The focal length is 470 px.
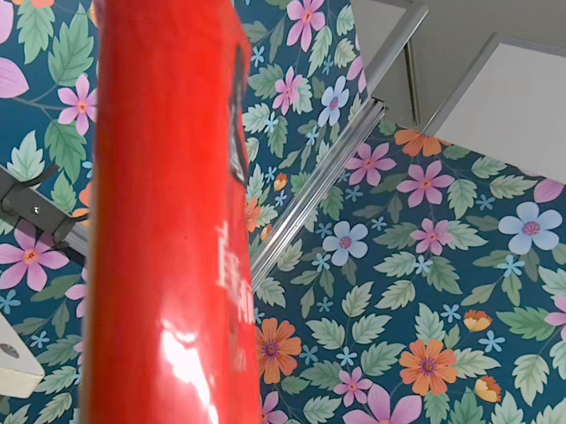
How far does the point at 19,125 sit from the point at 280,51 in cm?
39.6

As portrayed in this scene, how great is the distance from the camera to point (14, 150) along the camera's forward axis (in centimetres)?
51.0

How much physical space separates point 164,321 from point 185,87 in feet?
0.11

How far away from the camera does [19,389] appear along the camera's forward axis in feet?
0.77

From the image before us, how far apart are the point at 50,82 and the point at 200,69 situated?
51.1 centimetres

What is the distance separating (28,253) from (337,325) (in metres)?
0.52

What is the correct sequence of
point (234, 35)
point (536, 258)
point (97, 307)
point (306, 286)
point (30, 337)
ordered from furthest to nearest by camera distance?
point (306, 286)
point (536, 258)
point (30, 337)
point (234, 35)
point (97, 307)

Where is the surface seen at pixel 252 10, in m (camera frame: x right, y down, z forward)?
(-0.047, -0.248, 0.677)

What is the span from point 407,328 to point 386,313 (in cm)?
4.4

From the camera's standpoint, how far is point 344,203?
0.95m

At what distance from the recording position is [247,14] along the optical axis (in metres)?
0.68

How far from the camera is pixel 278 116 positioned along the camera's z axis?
813 mm

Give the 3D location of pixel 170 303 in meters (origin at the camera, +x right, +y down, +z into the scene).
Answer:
(-0.016, 0.012, 0.064)

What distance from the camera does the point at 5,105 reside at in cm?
48.8

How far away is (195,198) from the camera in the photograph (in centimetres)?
7.1

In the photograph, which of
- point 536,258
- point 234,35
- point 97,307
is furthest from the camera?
point 536,258

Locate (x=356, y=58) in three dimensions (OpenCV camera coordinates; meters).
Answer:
(0.125, -0.251, 0.912)

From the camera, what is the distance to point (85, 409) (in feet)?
0.20

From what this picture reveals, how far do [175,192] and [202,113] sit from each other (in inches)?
0.53

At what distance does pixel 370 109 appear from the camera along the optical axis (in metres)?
1.01

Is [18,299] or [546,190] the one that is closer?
[18,299]

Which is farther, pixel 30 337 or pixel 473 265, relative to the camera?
pixel 473 265
